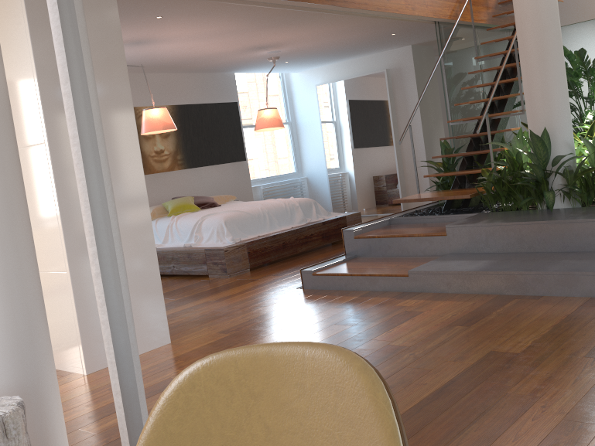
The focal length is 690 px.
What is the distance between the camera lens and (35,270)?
8.68 feet

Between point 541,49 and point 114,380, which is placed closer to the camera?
point 114,380

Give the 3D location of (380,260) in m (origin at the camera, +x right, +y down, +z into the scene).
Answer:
(0.66, 0.30, 5.47)

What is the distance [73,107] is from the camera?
6.96 feet

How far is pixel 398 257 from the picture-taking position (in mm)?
5484

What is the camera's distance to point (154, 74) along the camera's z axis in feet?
28.8

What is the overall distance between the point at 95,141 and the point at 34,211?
201 cm

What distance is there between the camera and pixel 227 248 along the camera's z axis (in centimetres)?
651

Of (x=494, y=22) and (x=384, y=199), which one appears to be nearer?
(x=494, y=22)

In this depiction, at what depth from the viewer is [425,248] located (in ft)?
17.6

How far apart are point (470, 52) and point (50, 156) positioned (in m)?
5.49

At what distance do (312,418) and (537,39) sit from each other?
4.69 m

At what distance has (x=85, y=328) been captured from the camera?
3.95 meters

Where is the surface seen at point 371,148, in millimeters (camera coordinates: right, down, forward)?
(1083, -1094, 10039)

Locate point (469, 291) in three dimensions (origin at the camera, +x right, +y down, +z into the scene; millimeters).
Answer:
(1128, 447, 4495)

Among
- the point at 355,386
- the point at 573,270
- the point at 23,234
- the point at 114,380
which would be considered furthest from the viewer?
the point at 573,270

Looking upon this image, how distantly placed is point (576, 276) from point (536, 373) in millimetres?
1297

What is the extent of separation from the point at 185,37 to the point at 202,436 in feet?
19.6

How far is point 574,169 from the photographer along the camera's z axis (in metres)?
5.25

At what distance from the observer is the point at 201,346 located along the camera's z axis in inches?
165

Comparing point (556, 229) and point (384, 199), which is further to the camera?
point (384, 199)

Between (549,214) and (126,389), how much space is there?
11.9 ft

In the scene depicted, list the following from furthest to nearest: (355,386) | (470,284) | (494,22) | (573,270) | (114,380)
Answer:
(494,22), (470,284), (573,270), (114,380), (355,386)
